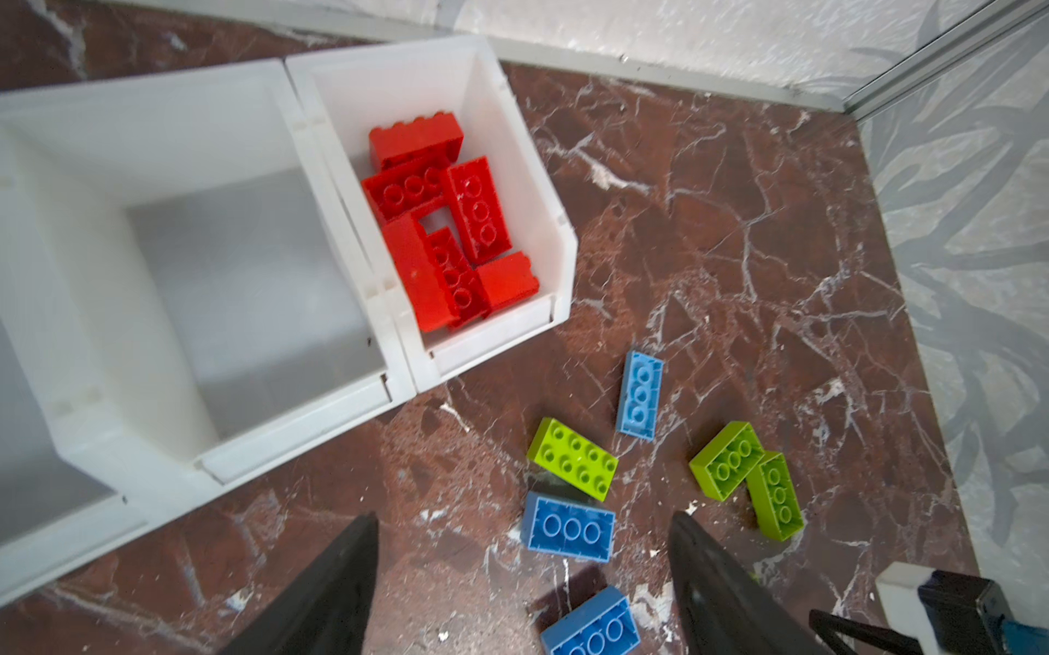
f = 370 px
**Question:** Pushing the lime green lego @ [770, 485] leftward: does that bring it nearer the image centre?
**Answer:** Yes.

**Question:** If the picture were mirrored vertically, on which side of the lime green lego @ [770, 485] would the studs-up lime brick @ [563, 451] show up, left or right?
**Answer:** Left.

